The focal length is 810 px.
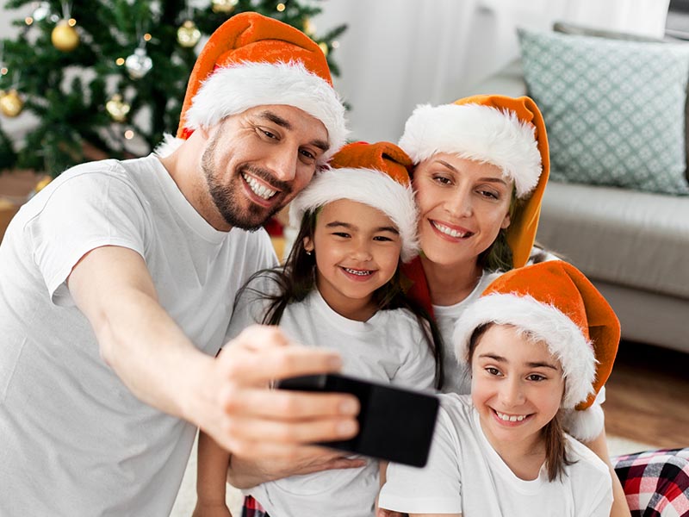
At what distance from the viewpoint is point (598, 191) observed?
288 centimetres

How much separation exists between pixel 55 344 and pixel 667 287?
2055 mm

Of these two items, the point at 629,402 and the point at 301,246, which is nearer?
the point at 301,246

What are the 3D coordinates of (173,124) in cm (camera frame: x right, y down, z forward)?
(-62, -49, 294)

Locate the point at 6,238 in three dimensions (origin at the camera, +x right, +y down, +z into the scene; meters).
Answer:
(-0.55, -0.03, 1.32)

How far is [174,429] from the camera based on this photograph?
56.3 inches

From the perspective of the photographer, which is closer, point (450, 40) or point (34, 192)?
point (34, 192)

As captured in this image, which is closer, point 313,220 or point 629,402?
point 313,220

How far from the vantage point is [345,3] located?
4141 mm

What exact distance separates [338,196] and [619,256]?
1491 millimetres

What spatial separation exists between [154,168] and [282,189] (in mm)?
226

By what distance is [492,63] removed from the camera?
4.07 meters

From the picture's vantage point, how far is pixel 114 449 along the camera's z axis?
1.33 metres

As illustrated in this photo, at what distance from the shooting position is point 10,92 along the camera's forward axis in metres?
2.77

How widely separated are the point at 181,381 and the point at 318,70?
89 centimetres

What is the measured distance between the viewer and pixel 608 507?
55.1 inches

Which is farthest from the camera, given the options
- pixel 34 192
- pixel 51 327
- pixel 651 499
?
pixel 34 192

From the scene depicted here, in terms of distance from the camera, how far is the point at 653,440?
246 cm

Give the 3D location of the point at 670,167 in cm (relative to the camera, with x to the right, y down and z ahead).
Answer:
(119, -33, 295)

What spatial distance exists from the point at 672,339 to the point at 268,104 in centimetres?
190

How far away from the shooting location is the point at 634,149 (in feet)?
9.61

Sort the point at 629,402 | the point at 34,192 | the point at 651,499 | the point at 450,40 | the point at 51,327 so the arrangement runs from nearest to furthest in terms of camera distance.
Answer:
1. the point at 51,327
2. the point at 651,499
3. the point at 629,402
4. the point at 34,192
5. the point at 450,40

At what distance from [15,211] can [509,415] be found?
8.16ft
